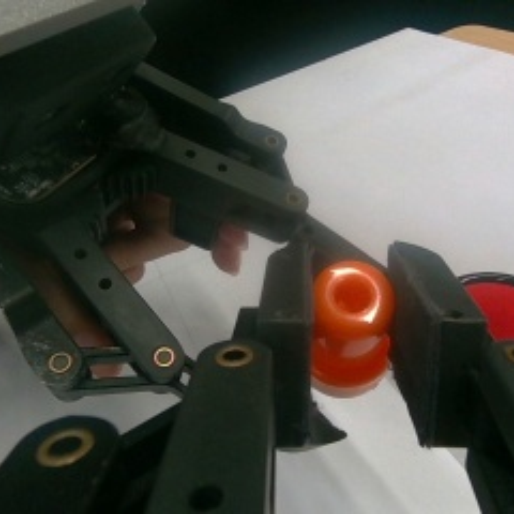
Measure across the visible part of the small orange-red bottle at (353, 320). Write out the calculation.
Actual span ≈ 2.8 cm
Edges: (351, 395), (355, 263)
Apparent span = √((355 − 351)² + (395 − 263)²) = 132 px
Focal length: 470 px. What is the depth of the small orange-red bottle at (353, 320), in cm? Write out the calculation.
Depth = focal length × actual span / apparent span = 470 × 2.8 / 132 = 10.0 cm
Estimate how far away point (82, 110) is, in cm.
11.6
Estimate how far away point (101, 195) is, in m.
0.130
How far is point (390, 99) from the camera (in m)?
0.428
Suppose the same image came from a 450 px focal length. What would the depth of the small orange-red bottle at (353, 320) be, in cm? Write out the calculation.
Depth = focal length × actual span / apparent span = 450 × 2.8 / 132 = 9.5 cm
